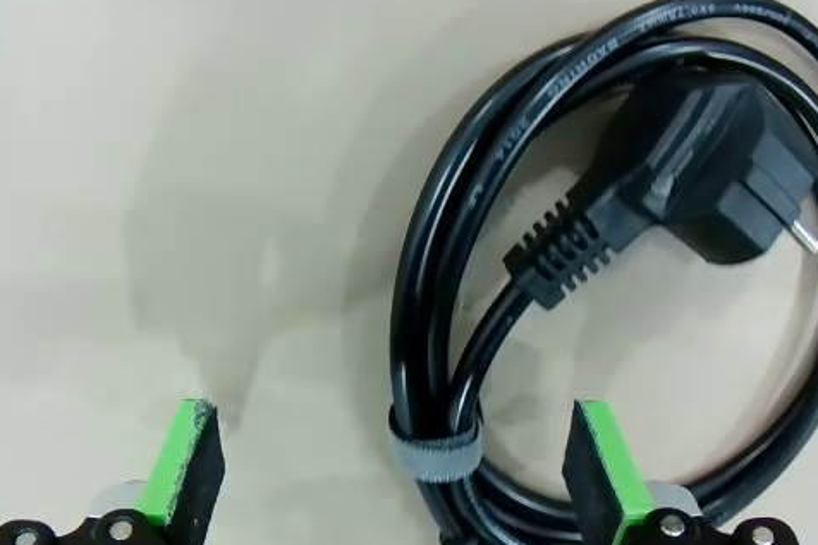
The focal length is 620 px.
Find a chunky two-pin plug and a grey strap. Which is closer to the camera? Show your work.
Chunky two-pin plug: at (695, 191), depth: about 10.6 cm
Grey strap: at (433, 454), depth: about 13.3 cm
Compare the depths: 10.6 < 13.3
Closer to the camera: chunky two-pin plug
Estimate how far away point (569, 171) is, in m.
0.132
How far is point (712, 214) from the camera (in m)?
0.104
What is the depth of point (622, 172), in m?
0.109
